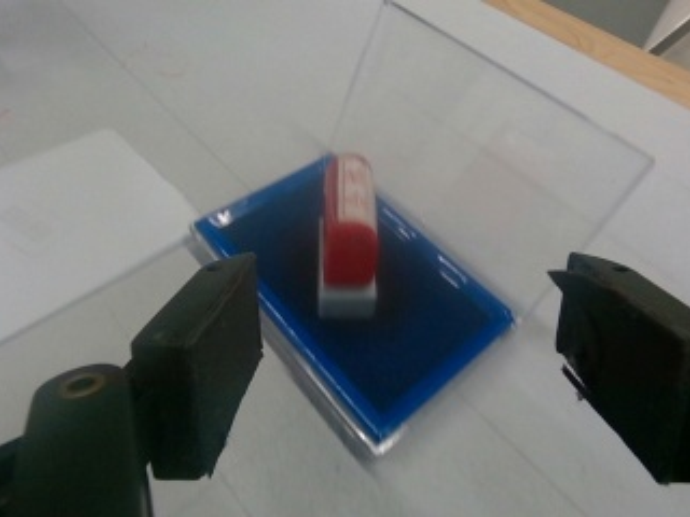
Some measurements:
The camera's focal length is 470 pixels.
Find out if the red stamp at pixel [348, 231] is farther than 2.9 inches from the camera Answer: Yes
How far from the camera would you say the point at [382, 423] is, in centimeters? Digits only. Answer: 17.4
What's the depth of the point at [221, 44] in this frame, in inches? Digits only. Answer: 14.0
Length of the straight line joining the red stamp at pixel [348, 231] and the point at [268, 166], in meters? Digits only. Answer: 0.129
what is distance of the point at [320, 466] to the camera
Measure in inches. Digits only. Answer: 7.0
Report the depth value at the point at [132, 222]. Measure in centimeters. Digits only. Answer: 24.4
